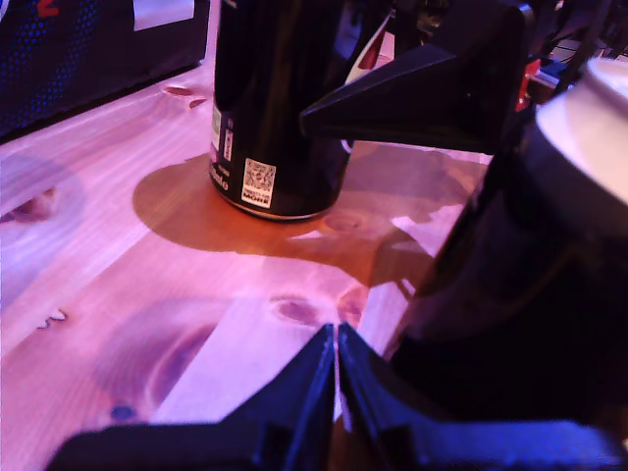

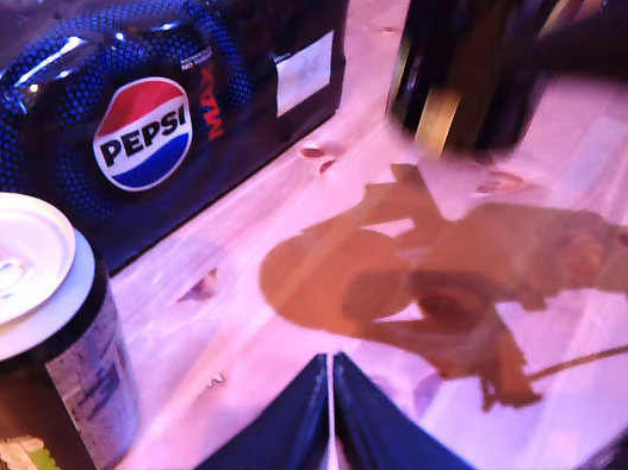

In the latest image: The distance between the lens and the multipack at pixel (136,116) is 0.258 m.
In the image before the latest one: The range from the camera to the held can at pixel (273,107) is 0.169 m.
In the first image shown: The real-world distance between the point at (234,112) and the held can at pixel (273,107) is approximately 0.018 m.
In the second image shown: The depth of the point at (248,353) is 0.271 m.
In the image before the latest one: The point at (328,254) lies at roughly 0.201 m from the camera.
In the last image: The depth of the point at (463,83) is 0.212 m.
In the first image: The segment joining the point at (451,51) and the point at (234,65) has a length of 0.080 m.
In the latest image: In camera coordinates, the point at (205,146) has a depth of 0.305 m.
